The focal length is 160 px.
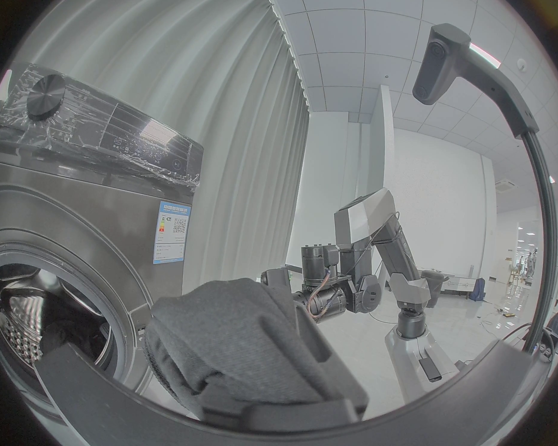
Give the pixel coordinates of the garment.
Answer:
(233, 334)

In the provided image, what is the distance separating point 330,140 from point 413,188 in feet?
5.425

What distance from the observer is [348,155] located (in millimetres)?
2395

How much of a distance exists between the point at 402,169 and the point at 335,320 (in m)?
2.557

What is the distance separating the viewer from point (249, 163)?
1126 mm

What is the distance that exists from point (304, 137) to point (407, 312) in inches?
103.99

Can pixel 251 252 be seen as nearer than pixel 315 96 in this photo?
Yes

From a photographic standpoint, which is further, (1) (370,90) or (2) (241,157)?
(1) (370,90)

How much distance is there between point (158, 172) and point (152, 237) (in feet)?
0.349

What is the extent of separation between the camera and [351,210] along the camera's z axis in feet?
0.861

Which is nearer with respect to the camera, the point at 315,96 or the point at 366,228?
the point at 366,228

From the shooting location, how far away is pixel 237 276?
127.2cm

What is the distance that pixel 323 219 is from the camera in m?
2.427

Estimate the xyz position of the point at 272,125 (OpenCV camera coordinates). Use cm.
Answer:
(-5.9, -92.4, 132.2)

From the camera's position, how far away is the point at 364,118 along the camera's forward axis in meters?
2.325

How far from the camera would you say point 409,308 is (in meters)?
0.305

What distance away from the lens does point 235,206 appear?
108.4 centimetres

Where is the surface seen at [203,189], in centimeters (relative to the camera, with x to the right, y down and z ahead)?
(-43.1, -18.9, 82.1)
